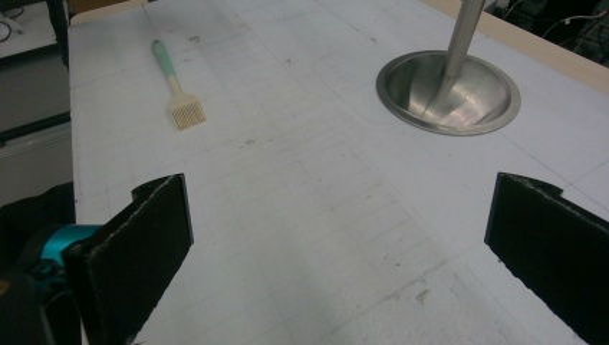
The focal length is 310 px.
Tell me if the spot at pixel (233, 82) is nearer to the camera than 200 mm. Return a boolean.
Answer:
false
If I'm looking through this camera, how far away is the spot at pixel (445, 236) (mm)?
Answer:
The depth is 230 mm.
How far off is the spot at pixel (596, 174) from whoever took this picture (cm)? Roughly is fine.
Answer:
About 26 cm.
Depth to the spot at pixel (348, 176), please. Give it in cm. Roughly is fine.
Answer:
It's about 27 cm away.
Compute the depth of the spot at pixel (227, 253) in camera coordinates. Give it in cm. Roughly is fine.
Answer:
23 cm from the camera.
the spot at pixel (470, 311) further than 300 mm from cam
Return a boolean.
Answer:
false
